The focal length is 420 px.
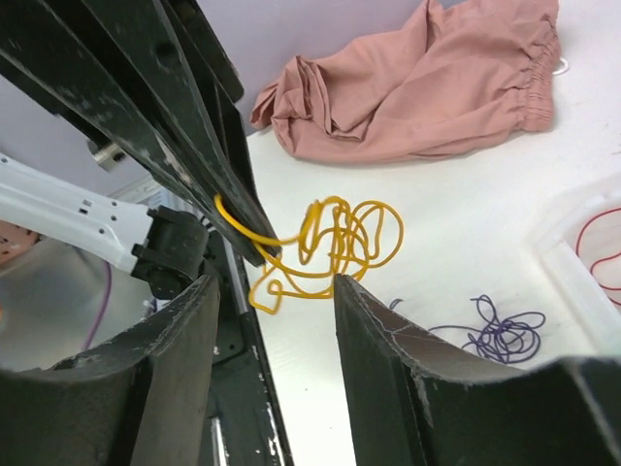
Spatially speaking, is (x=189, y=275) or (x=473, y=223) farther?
(x=473, y=223)

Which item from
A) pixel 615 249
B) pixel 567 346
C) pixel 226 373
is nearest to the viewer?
pixel 567 346

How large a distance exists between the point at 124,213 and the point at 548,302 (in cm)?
43.2

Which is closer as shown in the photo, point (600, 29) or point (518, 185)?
point (518, 185)

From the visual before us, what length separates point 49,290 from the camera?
0.671 meters

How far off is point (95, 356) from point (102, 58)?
0.101m

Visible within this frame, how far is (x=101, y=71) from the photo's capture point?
13.0 centimetres

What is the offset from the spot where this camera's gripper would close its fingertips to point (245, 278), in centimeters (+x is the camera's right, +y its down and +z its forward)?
(-7.4, 4.3, 40.6)

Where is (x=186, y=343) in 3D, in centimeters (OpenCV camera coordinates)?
(-2.9, 2.5, 9.5)

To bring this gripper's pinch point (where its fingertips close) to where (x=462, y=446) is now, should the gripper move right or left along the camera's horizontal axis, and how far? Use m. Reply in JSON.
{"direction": "right", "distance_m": 0.032}

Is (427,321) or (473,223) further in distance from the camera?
(473,223)

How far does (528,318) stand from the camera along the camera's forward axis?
0.415 m

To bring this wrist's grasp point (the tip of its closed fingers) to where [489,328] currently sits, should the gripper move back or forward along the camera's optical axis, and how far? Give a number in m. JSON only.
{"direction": "forward", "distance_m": 0.272}

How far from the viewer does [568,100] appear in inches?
21.33

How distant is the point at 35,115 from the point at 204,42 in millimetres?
593

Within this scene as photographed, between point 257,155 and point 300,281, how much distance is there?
0.832 ft

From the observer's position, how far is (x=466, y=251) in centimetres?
47.4

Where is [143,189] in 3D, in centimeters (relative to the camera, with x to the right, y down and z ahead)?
(-30.2, -7.8, 73.5)

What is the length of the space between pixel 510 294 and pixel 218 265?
13.87 inches

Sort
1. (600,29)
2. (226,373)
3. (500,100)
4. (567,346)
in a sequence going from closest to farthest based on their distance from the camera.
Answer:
(567,346) → (226,373) → (500,100) → (600,29)

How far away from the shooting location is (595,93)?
1.752ft

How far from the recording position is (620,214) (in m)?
0.391

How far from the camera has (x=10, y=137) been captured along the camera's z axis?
2.057 ft

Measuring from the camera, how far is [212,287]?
0.132 meters

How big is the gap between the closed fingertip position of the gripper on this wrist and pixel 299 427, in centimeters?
33.1

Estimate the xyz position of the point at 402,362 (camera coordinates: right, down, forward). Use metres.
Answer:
(0.016, 0.022, 0.073)

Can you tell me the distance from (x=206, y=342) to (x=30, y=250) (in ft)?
2.641
